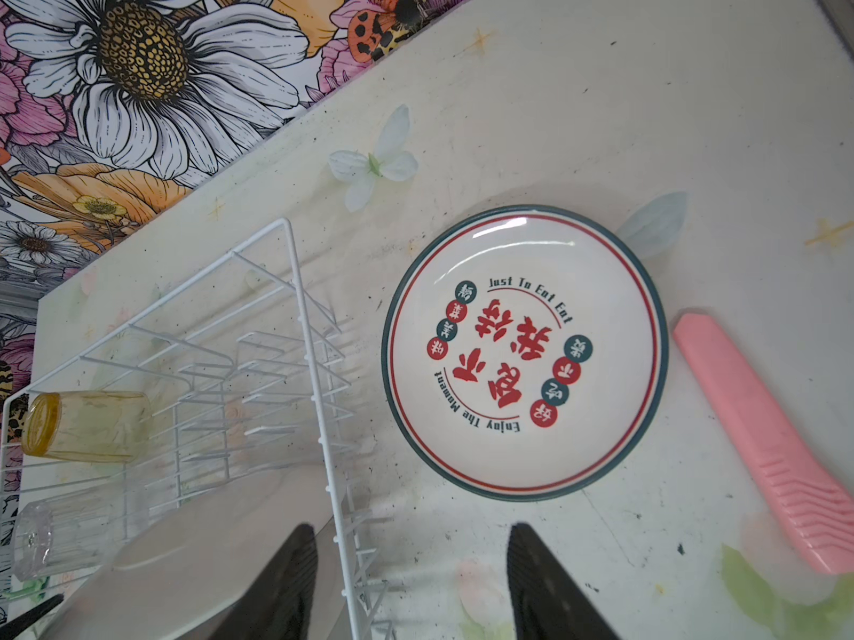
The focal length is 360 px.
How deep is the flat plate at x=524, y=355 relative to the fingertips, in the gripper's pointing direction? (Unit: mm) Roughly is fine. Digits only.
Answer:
172
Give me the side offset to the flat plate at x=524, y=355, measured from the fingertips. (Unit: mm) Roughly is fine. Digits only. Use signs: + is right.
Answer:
+88
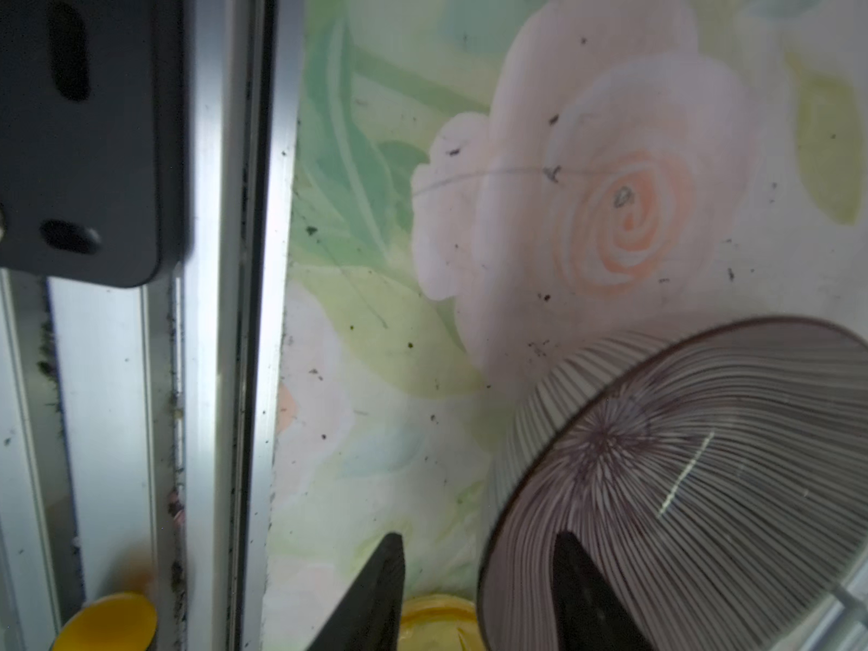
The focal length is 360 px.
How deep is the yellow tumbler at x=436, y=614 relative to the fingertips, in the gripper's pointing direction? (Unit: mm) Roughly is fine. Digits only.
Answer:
29
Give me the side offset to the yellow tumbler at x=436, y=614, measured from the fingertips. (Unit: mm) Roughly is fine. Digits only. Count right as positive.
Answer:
-17
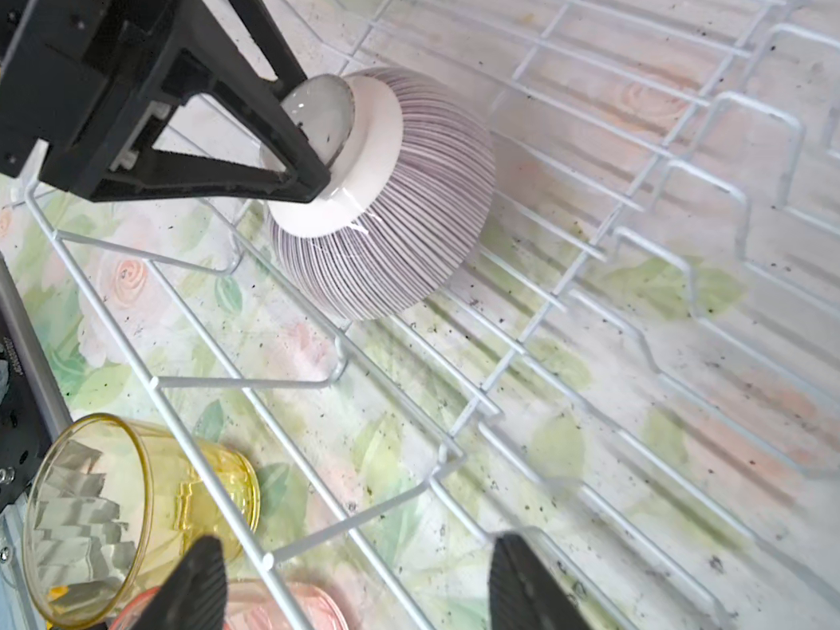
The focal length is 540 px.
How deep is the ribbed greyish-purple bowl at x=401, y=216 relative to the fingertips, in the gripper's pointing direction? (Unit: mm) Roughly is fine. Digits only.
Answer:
129
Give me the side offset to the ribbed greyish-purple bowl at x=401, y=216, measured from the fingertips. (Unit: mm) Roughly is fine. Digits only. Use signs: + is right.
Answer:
+20
